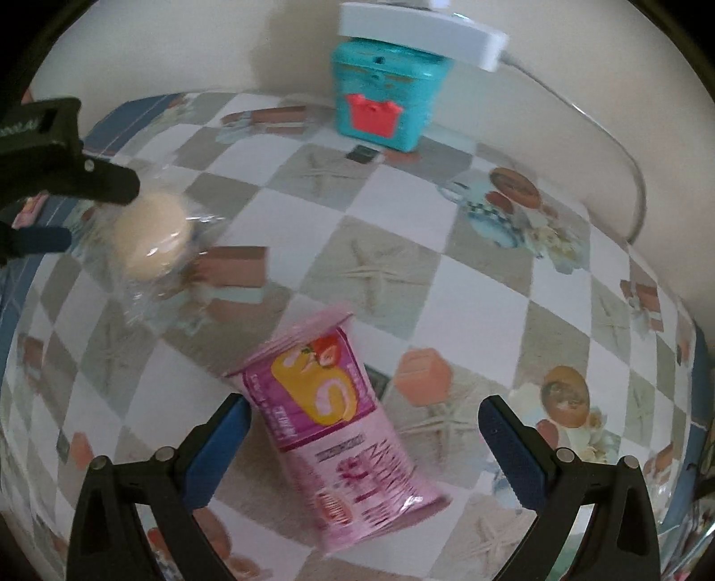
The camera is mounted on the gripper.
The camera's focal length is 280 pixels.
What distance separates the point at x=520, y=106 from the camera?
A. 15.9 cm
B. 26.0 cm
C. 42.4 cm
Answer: A.
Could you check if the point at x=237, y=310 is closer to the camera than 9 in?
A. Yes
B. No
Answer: A.
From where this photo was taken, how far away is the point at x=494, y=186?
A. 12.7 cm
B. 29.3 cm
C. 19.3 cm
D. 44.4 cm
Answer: C.
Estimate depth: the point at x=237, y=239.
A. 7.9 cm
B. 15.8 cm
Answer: B.
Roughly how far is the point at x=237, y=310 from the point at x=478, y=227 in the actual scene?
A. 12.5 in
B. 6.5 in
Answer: B.
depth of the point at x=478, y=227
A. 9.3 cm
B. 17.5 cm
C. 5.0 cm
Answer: B.
